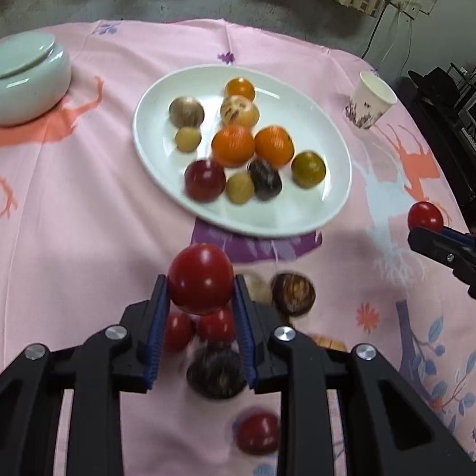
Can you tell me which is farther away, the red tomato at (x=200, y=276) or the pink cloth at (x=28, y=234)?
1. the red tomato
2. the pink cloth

2

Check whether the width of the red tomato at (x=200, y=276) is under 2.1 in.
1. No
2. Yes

2

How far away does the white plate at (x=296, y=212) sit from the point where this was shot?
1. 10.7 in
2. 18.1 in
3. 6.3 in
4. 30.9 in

1

